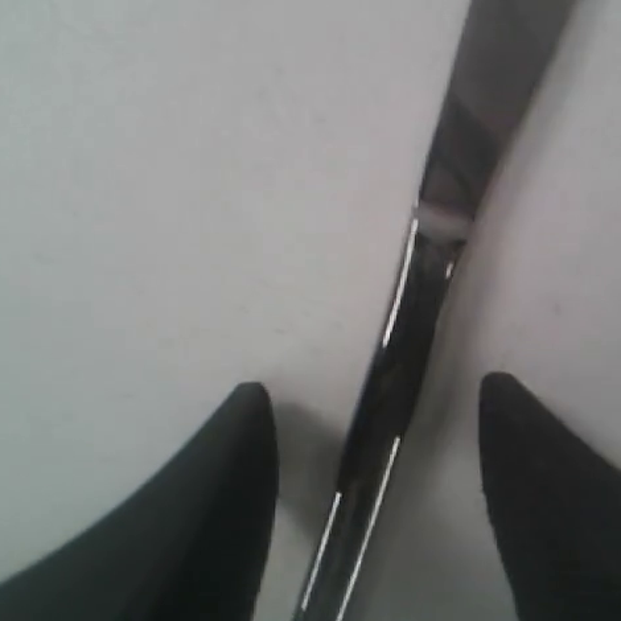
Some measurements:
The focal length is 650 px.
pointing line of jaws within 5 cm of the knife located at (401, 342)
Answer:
yes
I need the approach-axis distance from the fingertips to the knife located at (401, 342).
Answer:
That'd be 13 mm.
